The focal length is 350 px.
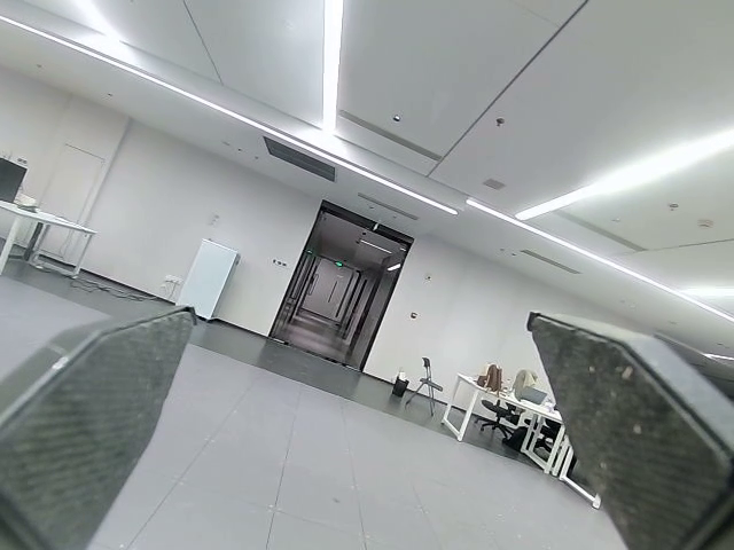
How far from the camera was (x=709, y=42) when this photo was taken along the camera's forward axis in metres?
1.536

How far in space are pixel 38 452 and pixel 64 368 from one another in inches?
0.56

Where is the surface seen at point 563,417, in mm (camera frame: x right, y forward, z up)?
(49, 85, -30)

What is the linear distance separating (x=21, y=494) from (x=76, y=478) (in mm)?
12

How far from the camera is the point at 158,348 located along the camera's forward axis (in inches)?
3.33

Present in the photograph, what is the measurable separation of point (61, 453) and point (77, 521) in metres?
0.020

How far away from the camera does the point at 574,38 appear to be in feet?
5.900

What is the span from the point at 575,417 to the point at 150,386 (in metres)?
0.100

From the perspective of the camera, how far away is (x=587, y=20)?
5.523 feet

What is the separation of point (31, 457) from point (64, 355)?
0.056ft

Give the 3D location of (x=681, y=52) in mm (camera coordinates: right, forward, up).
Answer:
(1526, 1636, 1173)

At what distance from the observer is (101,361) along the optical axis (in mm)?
68

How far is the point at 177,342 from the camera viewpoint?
0.305 feet

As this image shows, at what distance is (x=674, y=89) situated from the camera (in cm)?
183.8

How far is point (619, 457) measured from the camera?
0.067 meters

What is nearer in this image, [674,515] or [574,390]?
[674,515]

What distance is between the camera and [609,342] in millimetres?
65

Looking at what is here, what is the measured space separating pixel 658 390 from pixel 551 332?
0.102 ft

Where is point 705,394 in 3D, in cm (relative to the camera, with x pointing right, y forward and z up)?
(5.5, 5.5, -1.6)
